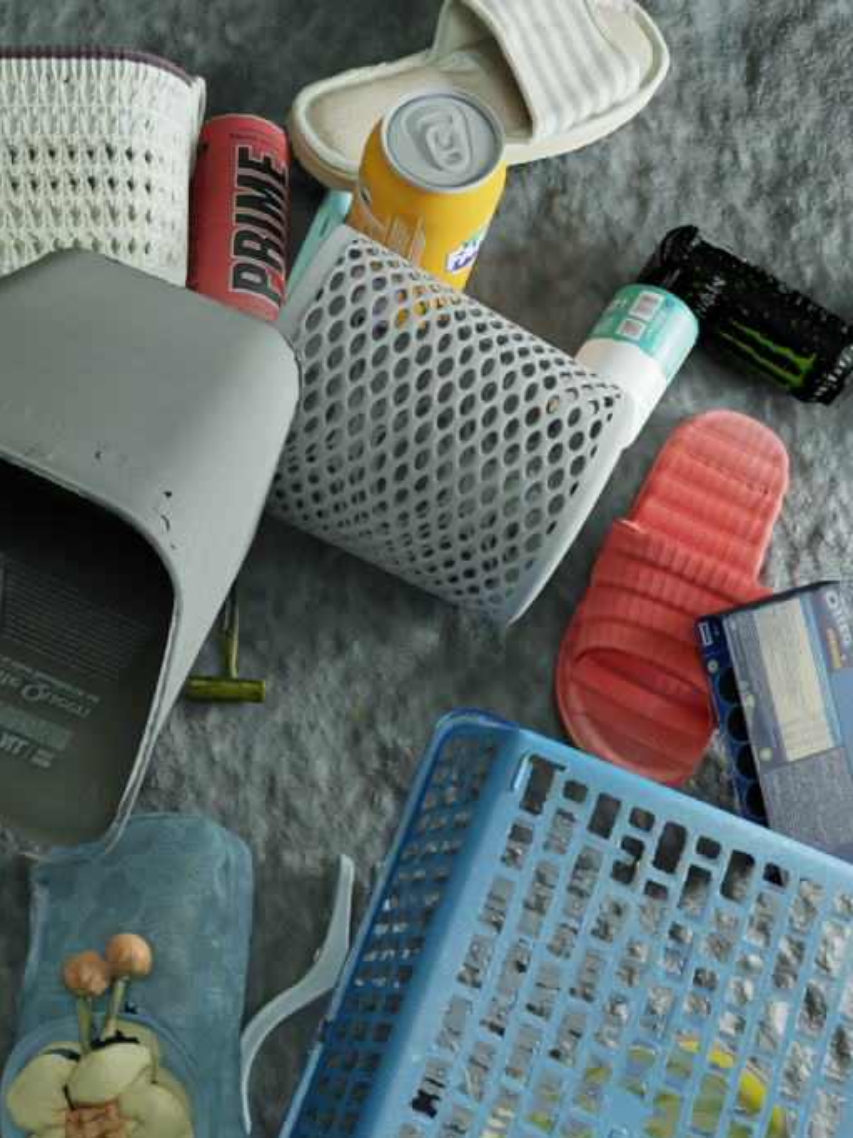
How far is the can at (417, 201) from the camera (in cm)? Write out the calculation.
Edges: (466, 92), (400, 256)
Physical span across the line of sight ≈ 10.2 cm
Span in pixels = √((466 − 400)² + (256 − 92)²) = 177 px
Focal length ≈ 1530 px
Distance from the camera = focal length × physical span ÷ span in pixels = 1530 × 10.2 ÷ 177 = 88.2 cm
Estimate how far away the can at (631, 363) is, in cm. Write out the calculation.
Edges: (698, 324), (621, 444)
Physical span across the line of sight ≈ 8.4 cm
Span in pixels = √((698 − 621)² + (444 − 324)²) = 143 px
Distance from the camera = focal length × physical span ÷ span in pixels = 1530 × 8.4 ÷ 143 = 89.9 cm
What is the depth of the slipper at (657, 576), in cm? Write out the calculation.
Edges: (745, 415), (606, 762)
Physical span across the line of sight ≈ 21.0 cm
Span in pixels = √((745 − 606)² + (762 − 415)²) = 374 px
Distance from the camera = focal length × physical span ÷ span in pixels = 1530 × 21.0 ÷ 374 = 85.9 cm
